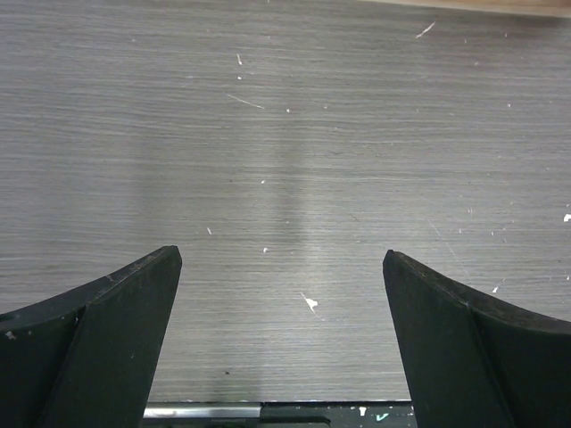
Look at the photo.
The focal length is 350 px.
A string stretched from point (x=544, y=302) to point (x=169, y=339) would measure 381 millimeters.
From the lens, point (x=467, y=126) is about 348 millimeters away.
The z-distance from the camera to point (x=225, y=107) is 333 millimeters.
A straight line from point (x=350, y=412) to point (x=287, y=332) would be 104 millimeters long.
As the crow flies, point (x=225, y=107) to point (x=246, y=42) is 66 millimeters.
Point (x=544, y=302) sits 358 millimeters from the camera.
